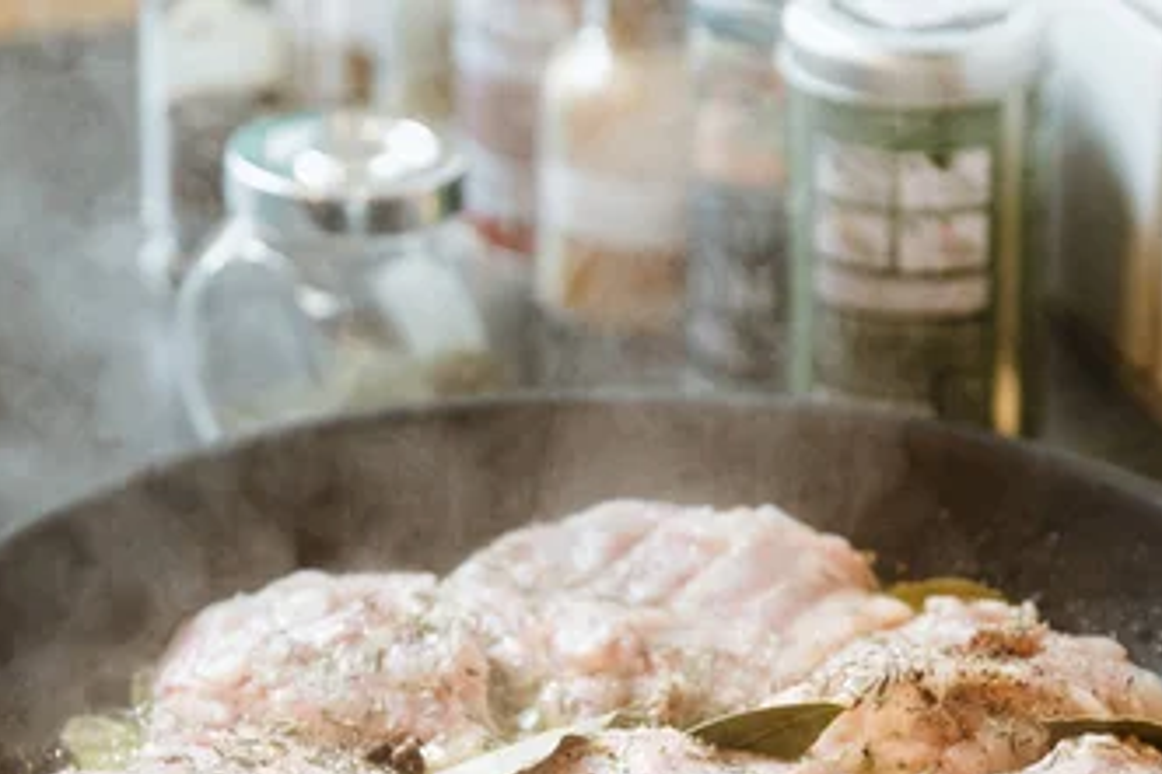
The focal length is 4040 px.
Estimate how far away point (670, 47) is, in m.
0.962
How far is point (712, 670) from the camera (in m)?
0.800
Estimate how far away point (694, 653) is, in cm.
80.1
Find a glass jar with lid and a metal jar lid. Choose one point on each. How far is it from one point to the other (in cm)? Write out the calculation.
Glass jar with lid: at (337, 278), depth ~ 97.7 cm
Metal jar lid: at (341, 173), depth ~ 92.4 cm
Offset in the image plane ~ 1.9 cm
Depth offset = 97.7 - 92.4 = 5.3 cm
Total distance = sqrt(offset in the image plane**2 + depth offset**2) = sqrt(1.9**2 + 5.3**2) = 5.6 cm
